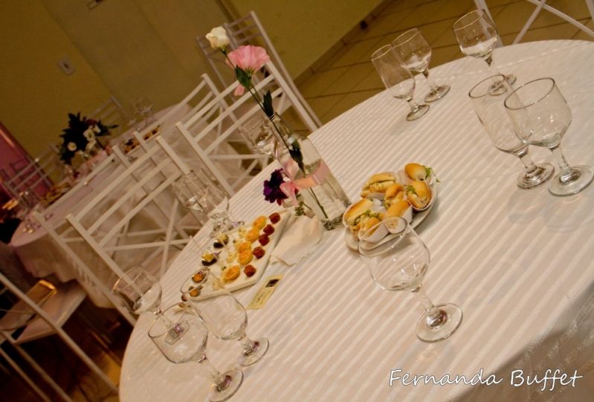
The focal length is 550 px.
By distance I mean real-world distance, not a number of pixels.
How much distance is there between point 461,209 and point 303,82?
508 cm

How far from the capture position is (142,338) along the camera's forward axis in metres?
1.55

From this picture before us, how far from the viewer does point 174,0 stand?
17.6ft

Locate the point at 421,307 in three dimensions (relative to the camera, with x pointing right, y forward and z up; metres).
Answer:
(0.22, 0.97, -0.19)

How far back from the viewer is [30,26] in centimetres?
520

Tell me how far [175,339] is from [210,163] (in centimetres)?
141

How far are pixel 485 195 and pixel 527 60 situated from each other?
54cm

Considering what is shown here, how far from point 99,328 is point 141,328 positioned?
2.21 meters

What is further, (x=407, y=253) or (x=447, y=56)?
(x=447, y=56)

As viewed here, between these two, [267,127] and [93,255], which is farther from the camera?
[93,255]

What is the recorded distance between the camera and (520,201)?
1.03 meters

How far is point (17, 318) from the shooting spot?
3.20m

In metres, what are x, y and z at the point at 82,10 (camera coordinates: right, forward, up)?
(-2.03, 5.23, 1.81)

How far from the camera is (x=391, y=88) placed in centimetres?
160

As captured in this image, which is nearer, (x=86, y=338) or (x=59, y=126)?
(x=86, y=338)

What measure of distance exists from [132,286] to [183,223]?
5.44 feet

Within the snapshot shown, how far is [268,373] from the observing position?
1081 millimetres

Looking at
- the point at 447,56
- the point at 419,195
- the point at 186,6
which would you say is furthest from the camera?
the point at 186,6

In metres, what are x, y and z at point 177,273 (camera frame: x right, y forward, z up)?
(-0.39, 1.80, -0.24)

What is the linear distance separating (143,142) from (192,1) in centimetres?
277

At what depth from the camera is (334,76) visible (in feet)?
18.0

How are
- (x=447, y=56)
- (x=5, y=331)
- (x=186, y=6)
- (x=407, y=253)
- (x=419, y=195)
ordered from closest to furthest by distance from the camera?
(x=407, y=253), (x=419, y=195), (x=5, y=331), (x=447, y=56), (x=186, y=6)

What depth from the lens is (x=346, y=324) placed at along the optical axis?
106 cm
